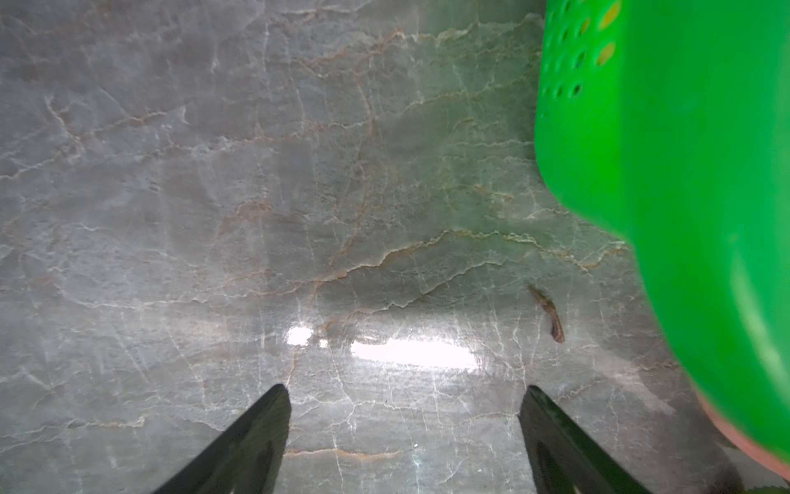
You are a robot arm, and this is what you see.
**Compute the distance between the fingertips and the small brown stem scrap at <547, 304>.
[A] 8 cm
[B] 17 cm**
[A]

